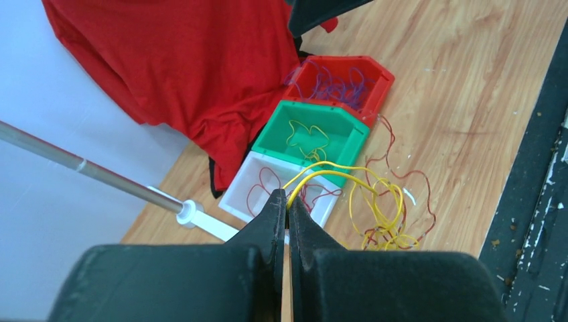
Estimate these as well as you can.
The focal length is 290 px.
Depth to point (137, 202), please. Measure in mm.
The depth is 738 mm.
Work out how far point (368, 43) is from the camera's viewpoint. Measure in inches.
It's roughly 26.0 in from the lens.
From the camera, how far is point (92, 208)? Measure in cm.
Its depth is about 66.2 cm.
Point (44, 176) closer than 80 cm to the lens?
yes
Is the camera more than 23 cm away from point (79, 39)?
yes
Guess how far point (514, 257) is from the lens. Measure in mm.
I'd say 356 mm.
